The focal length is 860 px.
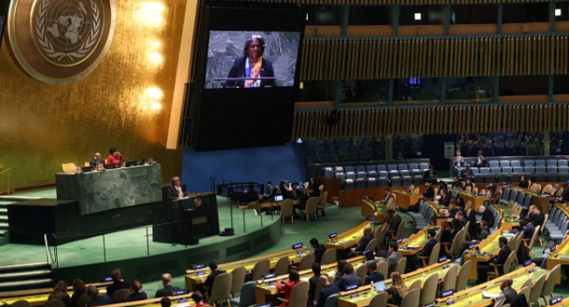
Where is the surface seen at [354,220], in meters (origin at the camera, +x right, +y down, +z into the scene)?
(2.12, 2.02, 25.94)

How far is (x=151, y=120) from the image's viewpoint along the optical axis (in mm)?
25137

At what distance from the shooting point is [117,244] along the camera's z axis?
1927 centimetres

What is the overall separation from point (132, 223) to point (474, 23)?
1563 centimetres

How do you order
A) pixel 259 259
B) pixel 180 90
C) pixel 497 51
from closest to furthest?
1. pixel 259 259
2. pixel 180 90
3. pixel 497 51

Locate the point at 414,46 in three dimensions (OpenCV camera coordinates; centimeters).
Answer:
(438, -359, 2889)

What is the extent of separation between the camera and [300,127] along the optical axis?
2831 centimetres

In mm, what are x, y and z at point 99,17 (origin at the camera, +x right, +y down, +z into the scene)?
(-4878, -3600, 22900)

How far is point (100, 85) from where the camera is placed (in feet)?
76.9

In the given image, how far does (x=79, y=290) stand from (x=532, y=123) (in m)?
20.3

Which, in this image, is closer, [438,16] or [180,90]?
[180,90]

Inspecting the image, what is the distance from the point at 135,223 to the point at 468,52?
14066 millimetres

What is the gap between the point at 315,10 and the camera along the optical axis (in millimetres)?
28864

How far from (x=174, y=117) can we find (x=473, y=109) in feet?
35.6

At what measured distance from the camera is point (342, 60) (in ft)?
92.8

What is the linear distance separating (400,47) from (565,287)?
1433cm

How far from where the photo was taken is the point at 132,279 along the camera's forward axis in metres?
17.4

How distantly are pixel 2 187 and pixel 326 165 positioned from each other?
12384 mm

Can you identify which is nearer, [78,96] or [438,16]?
[78,96]

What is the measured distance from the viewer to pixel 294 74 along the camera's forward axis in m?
25.6

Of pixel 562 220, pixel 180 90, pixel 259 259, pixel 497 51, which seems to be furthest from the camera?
pixel 497 51

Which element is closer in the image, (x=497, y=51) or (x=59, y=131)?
(x=59, y=131)

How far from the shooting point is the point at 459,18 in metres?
30.2
